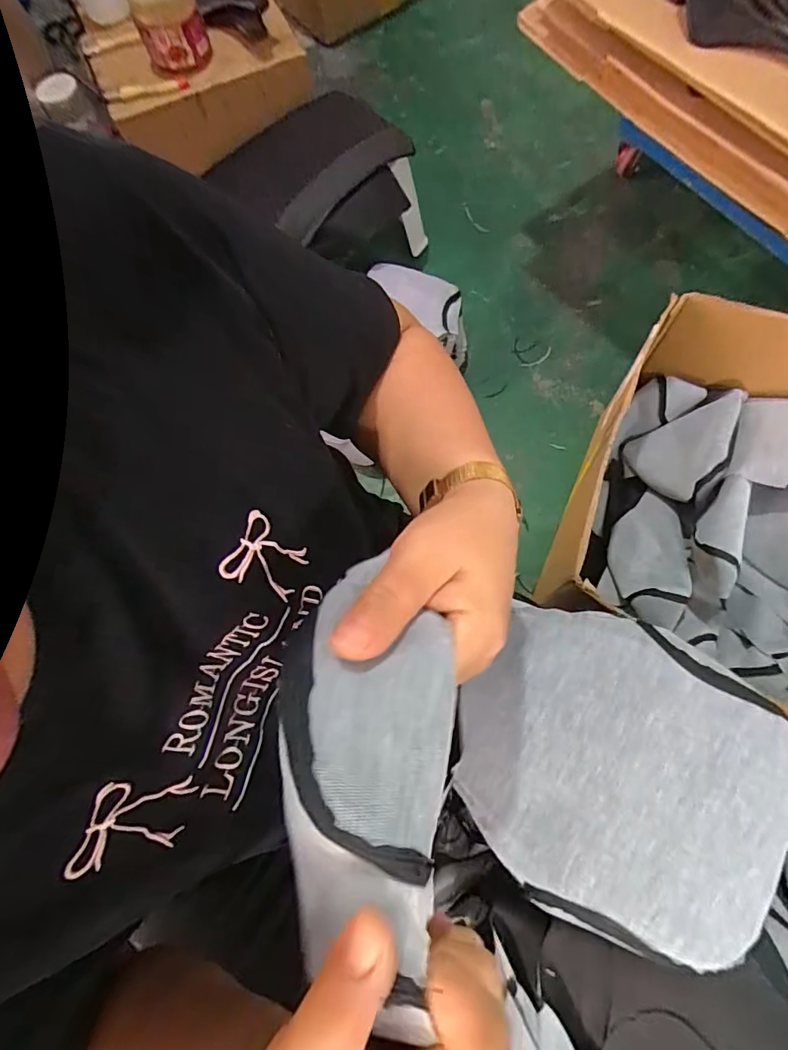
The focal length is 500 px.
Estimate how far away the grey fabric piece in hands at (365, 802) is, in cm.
17.7
